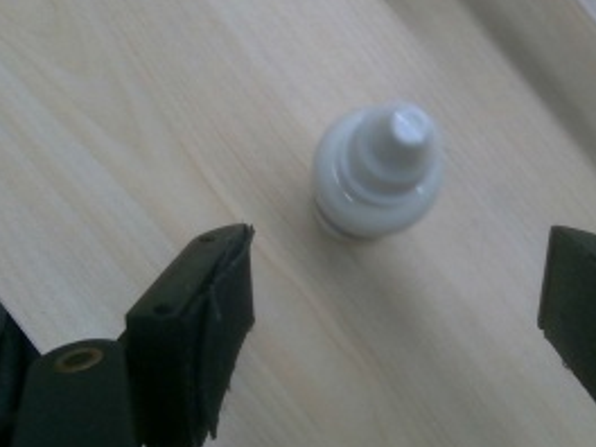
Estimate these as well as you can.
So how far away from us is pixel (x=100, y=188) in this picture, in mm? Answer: It's roughly 163 millimeters from the lens.
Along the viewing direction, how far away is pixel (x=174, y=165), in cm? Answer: About 16.3 centimeters.
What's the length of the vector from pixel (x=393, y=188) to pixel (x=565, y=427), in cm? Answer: Best guess: 11.6 centimeters.
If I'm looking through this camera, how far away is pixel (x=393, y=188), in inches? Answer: Maybe 3.9 inches.
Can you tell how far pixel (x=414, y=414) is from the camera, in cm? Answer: About 15.5 centimeters.
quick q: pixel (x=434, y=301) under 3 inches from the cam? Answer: no
